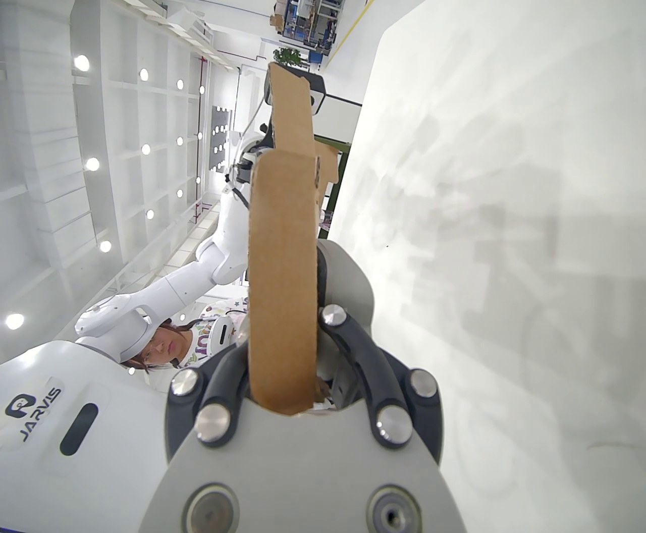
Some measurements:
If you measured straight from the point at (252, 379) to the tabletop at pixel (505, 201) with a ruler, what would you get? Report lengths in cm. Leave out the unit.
20.9
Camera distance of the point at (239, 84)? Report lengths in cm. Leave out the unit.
591.6
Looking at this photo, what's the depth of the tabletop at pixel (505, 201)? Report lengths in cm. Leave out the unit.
17.7
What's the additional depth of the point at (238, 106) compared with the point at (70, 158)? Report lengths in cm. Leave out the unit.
242.4
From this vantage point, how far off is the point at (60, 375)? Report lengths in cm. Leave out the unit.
31.6
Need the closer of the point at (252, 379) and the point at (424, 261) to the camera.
point at (252, 379)
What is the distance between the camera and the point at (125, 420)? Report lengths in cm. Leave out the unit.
34.0
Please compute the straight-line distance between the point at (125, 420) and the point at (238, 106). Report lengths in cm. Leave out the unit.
732.5
